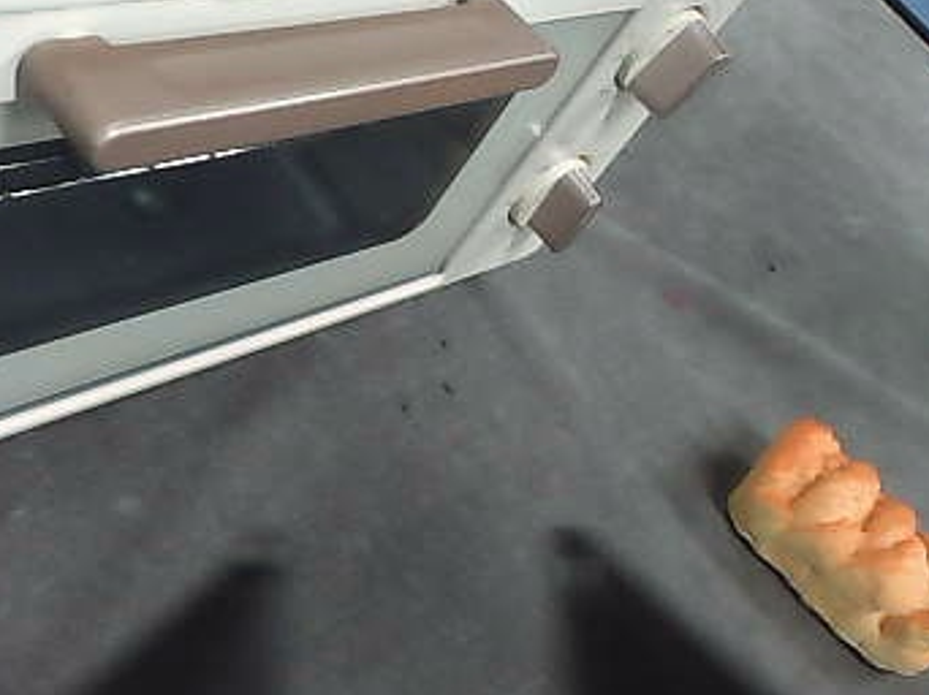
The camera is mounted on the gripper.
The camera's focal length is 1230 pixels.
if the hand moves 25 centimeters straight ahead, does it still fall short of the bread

Yes.

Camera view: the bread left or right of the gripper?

Right.

